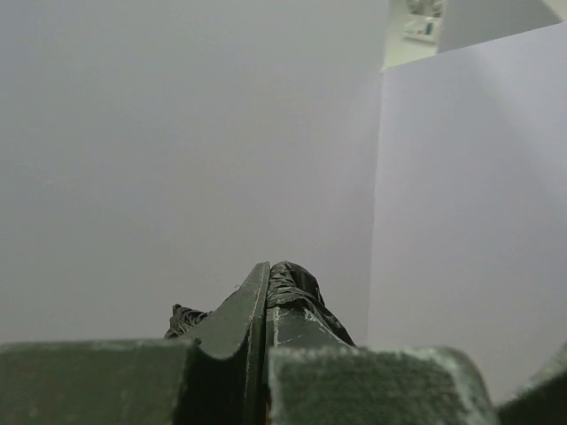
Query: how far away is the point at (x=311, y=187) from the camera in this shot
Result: around 70.3 centimetres
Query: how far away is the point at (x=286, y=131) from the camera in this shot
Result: around 64.5 centimetres
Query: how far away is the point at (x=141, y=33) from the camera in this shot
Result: around 46.0 centimetres
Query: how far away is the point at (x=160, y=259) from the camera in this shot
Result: around 52.3 centimetres
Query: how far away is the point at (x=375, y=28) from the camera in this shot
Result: around 77.1 centimetres
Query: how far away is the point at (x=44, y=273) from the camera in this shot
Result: around 43.2 centimetres
